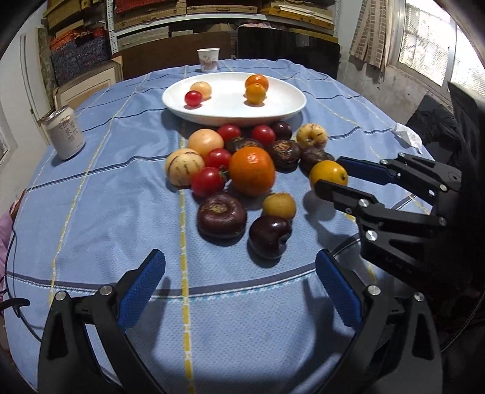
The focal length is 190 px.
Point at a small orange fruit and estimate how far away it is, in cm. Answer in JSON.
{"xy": [251, 167], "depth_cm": 15.4}
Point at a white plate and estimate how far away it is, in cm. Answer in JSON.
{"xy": [226, 107], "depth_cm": 29.4}
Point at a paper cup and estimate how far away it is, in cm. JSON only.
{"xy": [208, 55], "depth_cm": 45.6}
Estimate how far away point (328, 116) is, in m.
0.316
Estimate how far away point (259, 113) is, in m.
0.284
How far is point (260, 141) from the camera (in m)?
0.221
